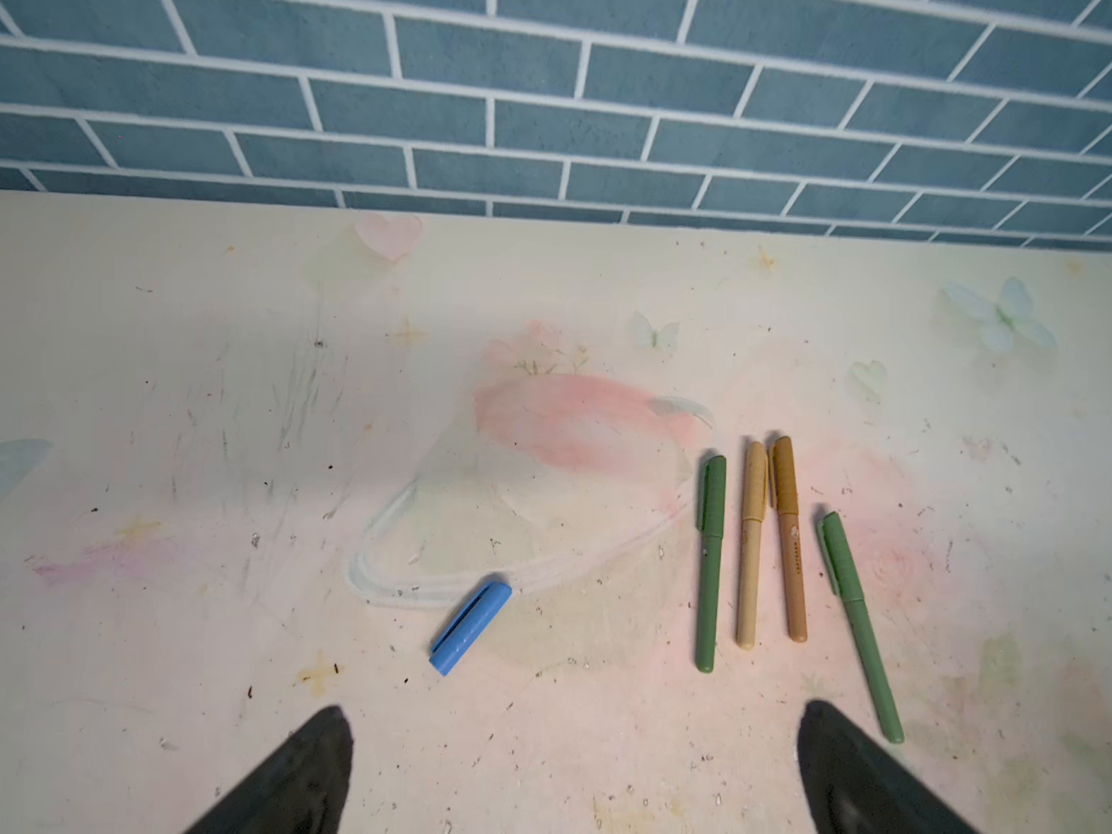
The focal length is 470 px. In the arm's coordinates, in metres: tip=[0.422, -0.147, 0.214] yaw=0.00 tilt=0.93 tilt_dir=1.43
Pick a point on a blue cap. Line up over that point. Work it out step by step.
Blue cap: pixel (471, 625)
Where the gripper would land: (500, 708)
Gap right in the picture ≈ -0.020 m
Gap up in the picture ≈ 0.041 m
Picture right, in the arm's axes = (cos(yaw), sin(yaw)) = (cos(0.00), sin(0.00)) = (1.000, 0.000)
Picture up, in the arm's axes = (-sin(yaw), cos(yaw)) = (0.000, 1.000)
Move = gap right × picture right + gap up × picture up = -0.020 × (1.000, 0.000) + 0.041 × (0.000, 1.000) = (-0.020, 0.041) m
Target = tip + move = (0.422, -0.147) + (-0.020, 0.041) = (0.402, -0.106) m
Length of the move = √((-0.020)² + 0.041²) = 0.046 m
Lined up before moving (within 0.02 m)? 0.046 ≥ 0.02, so no
